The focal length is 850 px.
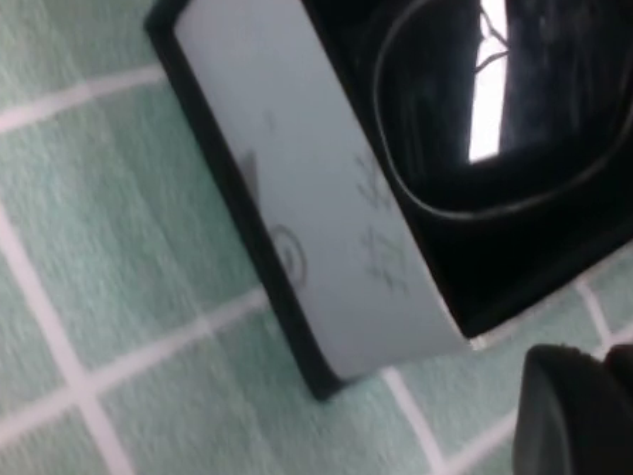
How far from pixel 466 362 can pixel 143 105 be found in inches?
2.52

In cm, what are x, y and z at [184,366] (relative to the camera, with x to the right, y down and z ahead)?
(-1.8, 1.8, 11.7)

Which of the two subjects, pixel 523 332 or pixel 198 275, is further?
pixel 523 332

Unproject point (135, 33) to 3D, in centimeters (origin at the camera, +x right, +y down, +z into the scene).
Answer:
(-2.7, -3.1, 12.7)

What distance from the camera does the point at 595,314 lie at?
0.152m

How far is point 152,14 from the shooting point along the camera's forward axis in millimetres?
124

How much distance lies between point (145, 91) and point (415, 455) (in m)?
0.067

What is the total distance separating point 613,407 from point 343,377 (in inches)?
1.49

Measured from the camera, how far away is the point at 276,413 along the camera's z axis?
0.121m

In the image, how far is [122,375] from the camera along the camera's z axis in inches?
4.43

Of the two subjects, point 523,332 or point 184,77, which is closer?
point 184,77

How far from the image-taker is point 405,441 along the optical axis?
0.129 meters

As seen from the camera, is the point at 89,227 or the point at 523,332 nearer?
the point at 89,227

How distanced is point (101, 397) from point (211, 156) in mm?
37

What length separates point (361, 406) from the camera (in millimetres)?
127

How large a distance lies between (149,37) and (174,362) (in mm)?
48

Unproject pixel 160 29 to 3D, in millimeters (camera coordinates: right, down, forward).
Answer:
(-23, -30, 123)

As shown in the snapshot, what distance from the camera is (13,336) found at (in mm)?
108

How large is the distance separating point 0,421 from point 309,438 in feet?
0.139

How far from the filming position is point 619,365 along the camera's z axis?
4.30 inches

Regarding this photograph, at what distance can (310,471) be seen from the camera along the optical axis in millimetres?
121
